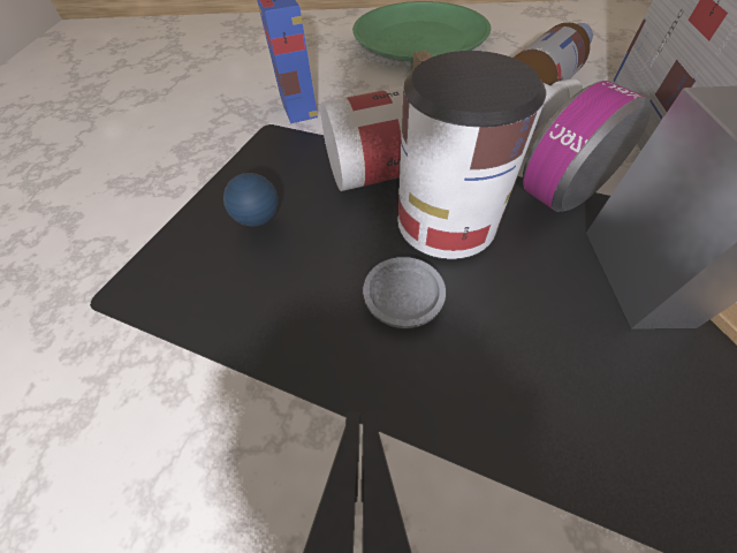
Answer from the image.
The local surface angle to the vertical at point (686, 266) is 0°.
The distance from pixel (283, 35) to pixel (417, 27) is 0.265 meters.
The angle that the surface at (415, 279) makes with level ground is 1°.
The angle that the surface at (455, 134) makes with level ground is 90°.
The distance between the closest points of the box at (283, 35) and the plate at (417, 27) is 0.100 meters.
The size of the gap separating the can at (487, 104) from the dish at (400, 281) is 0.010 meters.
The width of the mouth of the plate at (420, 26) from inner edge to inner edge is 0.165 meters.
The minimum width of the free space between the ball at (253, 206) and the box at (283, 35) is 0.116 meters.
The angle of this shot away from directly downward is 36°.
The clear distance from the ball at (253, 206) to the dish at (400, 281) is 0.090 meters.
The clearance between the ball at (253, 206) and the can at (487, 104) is 0.092 meters.
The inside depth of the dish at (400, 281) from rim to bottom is 0.007 meters.
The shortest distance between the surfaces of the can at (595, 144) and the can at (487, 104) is 0.018 meters.
